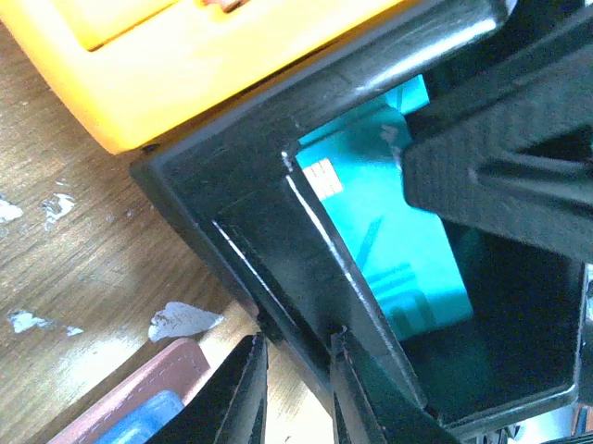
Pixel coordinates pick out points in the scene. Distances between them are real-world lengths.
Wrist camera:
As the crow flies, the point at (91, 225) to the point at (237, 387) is 5.2 centimeters.
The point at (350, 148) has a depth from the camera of 9.3 centimeters.
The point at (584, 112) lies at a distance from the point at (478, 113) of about 1.7 centimeters.
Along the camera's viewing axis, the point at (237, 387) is 6.7 centimeters out.
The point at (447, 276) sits 11.6 centimeters from the camera.
